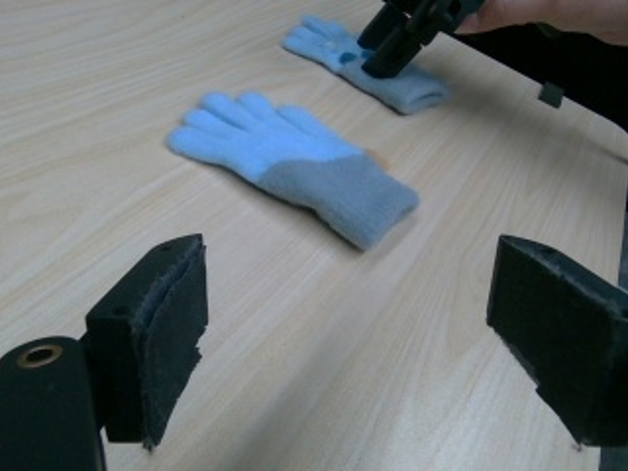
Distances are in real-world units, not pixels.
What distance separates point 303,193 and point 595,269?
0.183 m

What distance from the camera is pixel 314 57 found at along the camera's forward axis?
1.079 ft

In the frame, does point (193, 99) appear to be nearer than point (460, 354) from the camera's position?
No

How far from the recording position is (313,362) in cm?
16.6

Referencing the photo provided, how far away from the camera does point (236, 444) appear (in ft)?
0.457

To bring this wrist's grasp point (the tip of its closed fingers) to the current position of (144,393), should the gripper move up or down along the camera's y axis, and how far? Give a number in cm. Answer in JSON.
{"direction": "down", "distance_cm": 1.9}

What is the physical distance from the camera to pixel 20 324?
0.146 meters

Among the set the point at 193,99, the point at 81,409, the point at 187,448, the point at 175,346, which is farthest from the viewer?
the point at 193,99

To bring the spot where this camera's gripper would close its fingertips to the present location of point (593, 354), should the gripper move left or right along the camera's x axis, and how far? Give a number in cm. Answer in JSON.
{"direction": "right", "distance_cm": 3.7}

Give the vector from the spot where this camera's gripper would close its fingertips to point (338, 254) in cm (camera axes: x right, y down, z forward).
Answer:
(0.2, 0.3, 9.4)

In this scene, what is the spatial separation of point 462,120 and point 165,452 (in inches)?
11.89

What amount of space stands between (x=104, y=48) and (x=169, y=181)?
128mm

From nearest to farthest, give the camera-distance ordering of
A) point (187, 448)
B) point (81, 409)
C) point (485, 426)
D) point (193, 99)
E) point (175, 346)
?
point (81, 409) < point (175, 346) < point (187, 448) < point (485, 426) < point (193, 99)

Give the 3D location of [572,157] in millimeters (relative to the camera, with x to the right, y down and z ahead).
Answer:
(206, -62, 339)

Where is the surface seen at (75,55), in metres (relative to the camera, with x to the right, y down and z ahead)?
(-0.146, -0.110, 0.256)

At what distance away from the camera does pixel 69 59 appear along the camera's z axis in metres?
0.252

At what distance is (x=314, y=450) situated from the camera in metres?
0.144

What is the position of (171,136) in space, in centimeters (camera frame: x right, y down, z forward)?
(-7.6, -5.3, 22.6)

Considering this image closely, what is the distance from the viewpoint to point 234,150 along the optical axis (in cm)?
22.3

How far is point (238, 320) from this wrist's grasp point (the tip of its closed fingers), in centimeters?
7.4

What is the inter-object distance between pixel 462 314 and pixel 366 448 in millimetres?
82

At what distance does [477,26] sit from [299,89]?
0.129 metres

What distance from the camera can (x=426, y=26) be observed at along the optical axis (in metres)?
0.278

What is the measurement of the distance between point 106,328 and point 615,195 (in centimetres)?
36.3

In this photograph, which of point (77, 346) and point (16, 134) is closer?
point (77, 346)

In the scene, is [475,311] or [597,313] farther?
[475,311]

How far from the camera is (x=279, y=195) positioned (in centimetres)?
21.2
